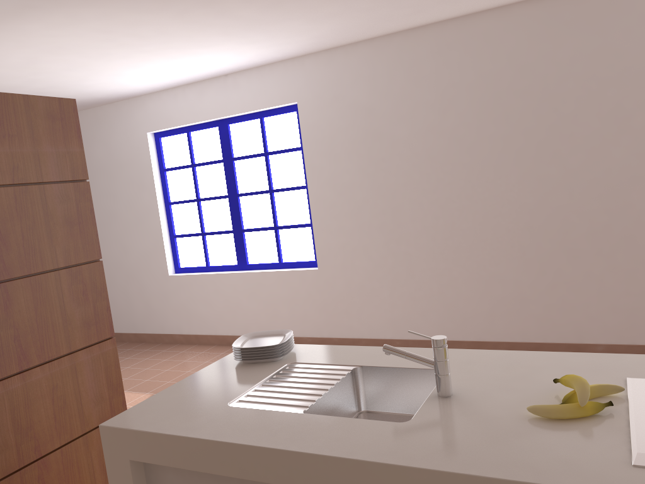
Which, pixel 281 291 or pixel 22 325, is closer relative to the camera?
pixel 22 325

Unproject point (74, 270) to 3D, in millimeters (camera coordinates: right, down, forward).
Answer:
(-1186, 134, 2672)

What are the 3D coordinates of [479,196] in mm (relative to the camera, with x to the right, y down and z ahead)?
(1161, -337, 4127)

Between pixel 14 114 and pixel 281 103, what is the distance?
102 inches

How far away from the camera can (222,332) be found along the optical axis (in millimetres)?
5441

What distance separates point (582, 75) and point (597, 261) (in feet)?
4.13

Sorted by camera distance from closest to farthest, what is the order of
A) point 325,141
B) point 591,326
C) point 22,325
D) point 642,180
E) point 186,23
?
point 22,325
point 186,23
point 642,180
point 591,326
point 325,141

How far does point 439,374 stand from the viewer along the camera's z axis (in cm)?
159

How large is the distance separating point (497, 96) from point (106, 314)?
296 cm

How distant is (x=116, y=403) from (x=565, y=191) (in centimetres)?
314

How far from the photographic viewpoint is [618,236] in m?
3.75

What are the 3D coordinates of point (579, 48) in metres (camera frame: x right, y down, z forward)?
(1.70, -1.28, 3.69)

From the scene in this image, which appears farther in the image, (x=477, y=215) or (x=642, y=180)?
(x=477, y=215)

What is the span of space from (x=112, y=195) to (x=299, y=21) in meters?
3.16

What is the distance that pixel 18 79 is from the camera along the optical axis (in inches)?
167

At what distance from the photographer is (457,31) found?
4.02 metres

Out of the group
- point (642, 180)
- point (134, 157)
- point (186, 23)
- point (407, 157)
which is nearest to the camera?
point (186, 23)

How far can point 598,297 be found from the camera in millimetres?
3866

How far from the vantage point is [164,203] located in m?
5.65

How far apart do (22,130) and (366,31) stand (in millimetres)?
2522

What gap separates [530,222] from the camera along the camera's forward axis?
4.00 m

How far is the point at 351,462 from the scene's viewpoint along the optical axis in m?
1.31

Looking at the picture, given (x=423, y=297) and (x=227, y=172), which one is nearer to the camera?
(x=423, y=297)
